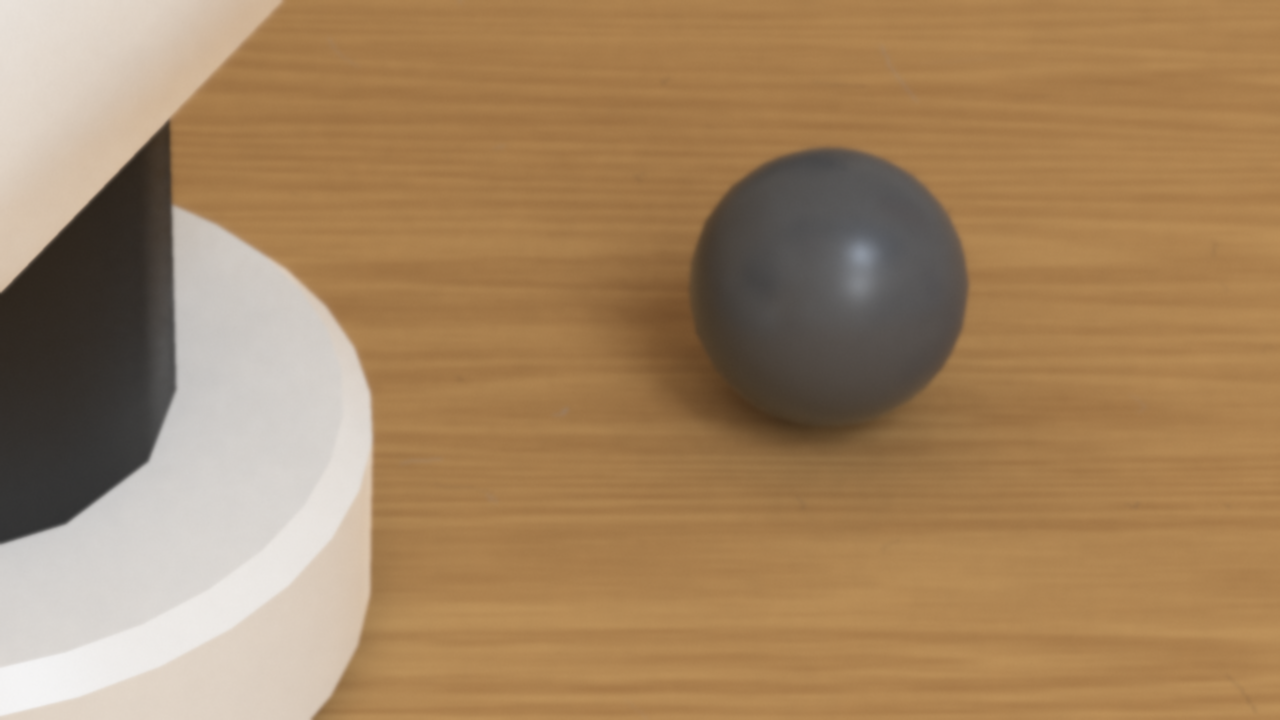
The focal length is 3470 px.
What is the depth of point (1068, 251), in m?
0.58
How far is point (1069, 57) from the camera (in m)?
0.64
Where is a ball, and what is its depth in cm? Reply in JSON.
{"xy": [828, 286], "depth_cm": 51.0}
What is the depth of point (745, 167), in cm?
60.1
